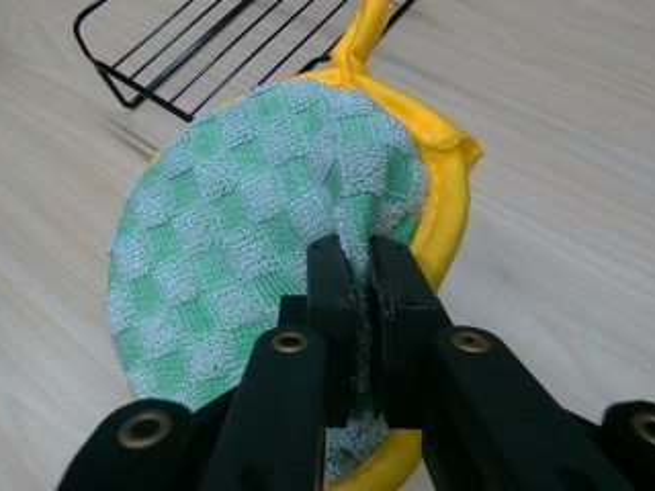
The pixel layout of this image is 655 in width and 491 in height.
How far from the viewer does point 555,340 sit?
0.219 meters

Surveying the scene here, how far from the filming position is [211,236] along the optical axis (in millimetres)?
131

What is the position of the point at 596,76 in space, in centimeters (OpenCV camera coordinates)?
(17.1, -10.7, 28.5)

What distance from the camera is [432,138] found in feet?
0.444

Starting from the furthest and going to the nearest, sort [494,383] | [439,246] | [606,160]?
[606,160] > [439,246] > [494,383]

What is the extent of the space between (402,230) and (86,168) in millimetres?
246

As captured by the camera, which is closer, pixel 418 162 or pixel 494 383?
pixel 494 383

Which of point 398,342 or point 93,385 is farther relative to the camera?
point 93,385

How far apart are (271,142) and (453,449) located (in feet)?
0.316

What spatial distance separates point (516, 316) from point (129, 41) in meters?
0.328

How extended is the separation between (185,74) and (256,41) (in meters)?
0.057

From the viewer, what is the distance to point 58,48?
336 mm

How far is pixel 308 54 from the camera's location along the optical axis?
31.1cm

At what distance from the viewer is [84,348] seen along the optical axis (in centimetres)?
23.5

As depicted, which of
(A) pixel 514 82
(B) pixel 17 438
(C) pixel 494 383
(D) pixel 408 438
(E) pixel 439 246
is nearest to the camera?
(C) pixel 494 383

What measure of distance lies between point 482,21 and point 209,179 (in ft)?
0.868

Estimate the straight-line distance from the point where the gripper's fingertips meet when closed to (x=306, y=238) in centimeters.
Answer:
1.4

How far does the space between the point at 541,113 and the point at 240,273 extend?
9.28 inches

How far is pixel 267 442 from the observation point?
51 mm

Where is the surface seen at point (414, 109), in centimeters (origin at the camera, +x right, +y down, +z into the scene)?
(2.8, -4.4, 14.4)

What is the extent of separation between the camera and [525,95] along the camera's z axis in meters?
0.283

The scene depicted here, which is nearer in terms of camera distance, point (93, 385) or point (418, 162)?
point (418, 162)

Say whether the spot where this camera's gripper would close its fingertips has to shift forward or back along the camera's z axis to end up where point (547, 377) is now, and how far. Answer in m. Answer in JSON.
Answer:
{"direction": "forward", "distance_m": 0.100}

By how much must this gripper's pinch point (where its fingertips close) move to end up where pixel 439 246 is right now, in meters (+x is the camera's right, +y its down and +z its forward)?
(0.025, -0.006, 0.010)

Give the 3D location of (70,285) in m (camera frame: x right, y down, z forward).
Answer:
(-0.148, 0.023, 0.251)

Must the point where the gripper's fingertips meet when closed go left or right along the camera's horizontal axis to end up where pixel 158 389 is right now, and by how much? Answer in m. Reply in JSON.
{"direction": "left", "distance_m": 0.053}

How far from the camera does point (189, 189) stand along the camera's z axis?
142 millimetres
